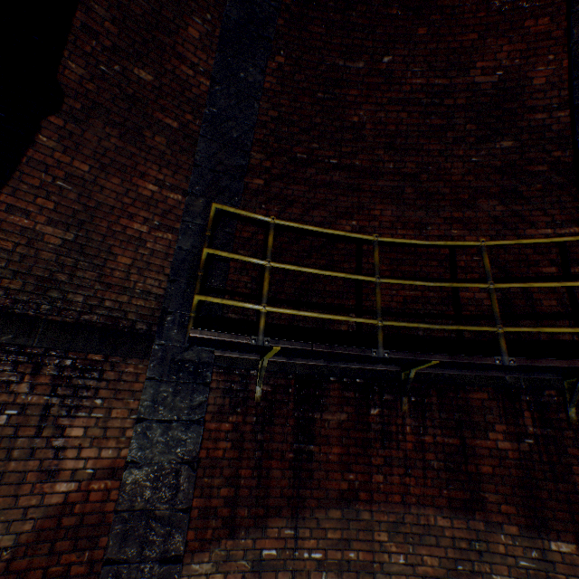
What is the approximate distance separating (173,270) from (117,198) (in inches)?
43.1

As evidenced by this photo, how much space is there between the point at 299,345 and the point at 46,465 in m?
2.58

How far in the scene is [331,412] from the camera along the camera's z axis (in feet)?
11.9

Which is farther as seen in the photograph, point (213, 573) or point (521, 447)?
point (521, 447)

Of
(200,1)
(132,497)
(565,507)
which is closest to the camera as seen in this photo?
(132,497)

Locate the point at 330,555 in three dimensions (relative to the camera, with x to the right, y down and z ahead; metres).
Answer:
(0.45, 2.88, 3.13)

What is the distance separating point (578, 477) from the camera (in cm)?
320

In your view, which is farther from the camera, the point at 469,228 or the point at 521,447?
the point at 469,228

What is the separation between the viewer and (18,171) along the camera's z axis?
301cm

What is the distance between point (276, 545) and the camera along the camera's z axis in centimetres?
310

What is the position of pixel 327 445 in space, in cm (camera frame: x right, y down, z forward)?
(47, 189, 351)

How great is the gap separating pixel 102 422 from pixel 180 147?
11.1 ft

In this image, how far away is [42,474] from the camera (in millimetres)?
2641

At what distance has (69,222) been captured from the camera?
3223mm

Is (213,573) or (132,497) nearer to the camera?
(132,497)

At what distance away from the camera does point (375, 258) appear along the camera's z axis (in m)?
3.13

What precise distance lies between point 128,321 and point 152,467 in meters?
1.54

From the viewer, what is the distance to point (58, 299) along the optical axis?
3.04 meters

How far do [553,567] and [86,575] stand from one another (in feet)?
15.0

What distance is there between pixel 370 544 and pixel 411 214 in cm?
420

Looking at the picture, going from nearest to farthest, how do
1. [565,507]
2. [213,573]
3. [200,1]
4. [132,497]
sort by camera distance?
[132,497] → [213,573] → [565,507] → [200,1]

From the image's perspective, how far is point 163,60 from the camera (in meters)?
3.65

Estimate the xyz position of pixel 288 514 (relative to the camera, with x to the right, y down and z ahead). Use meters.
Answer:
(-0.02, 2.50, 3.21)
